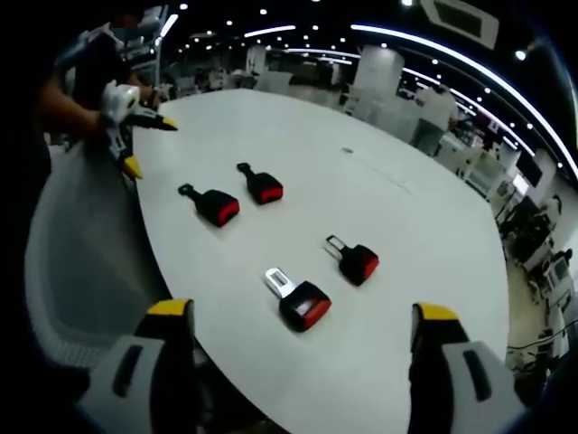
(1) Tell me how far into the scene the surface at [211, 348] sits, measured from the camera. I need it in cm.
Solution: I'd say 16.3 centimetres.
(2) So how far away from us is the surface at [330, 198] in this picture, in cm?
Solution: That's 38.7 centimetres.
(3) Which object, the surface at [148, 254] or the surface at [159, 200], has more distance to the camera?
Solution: The surface at [159, 200] is farther.
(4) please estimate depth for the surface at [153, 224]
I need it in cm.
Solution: Somewhere near 26.8 centimetres.
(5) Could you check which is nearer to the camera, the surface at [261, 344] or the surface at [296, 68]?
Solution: That's the surface at [261, 344].
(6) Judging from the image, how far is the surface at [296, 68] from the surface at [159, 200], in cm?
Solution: Approximately 565.2 centimetres.
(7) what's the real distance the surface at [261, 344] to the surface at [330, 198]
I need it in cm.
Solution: About 29.9 centimetres, straight-line.
